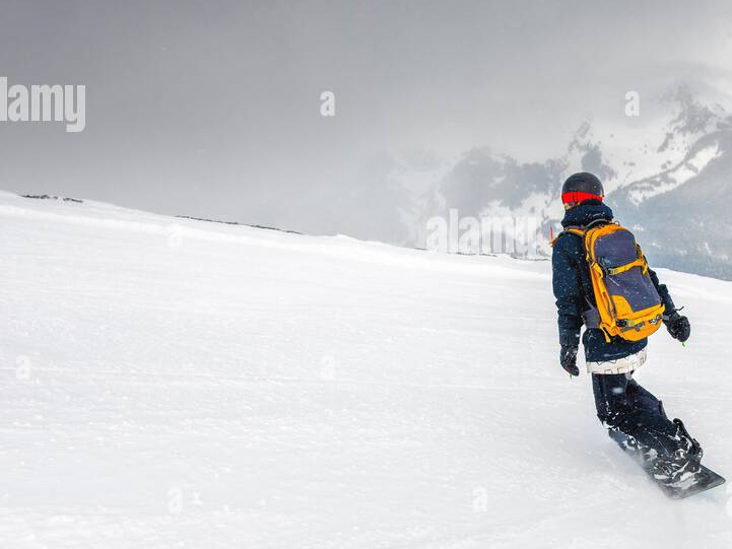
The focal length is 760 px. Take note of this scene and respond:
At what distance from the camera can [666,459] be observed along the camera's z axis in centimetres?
495

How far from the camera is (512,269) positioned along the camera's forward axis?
29.6 metres

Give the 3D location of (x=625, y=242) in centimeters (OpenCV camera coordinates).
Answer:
(182, -23, 510)

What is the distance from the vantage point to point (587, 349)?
209 inches

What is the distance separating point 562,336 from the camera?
5205 mm

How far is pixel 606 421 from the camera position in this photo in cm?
526

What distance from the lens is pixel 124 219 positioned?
25299 mm

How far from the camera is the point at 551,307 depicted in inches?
624

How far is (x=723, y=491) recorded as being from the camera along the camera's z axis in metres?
4.96

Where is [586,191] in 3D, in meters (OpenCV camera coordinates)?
(1.65, -0.62, 5.48)

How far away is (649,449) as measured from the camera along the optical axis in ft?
16.6
